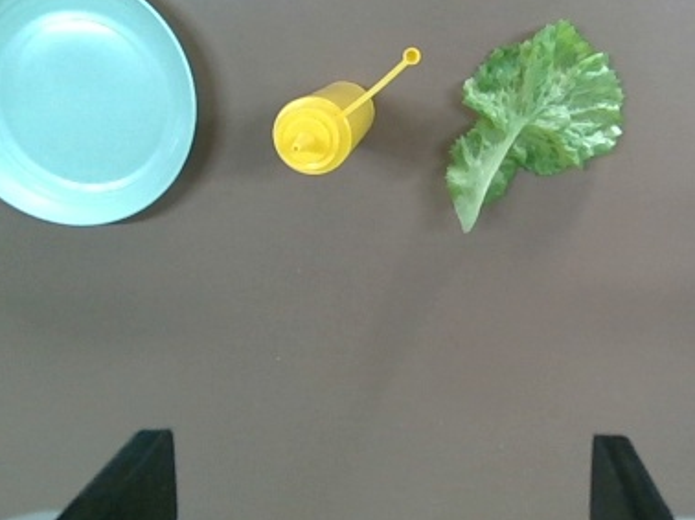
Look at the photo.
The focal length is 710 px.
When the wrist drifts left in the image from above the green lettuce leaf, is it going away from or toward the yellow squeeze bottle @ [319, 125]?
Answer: toward
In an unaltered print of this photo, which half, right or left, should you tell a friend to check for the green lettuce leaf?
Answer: right
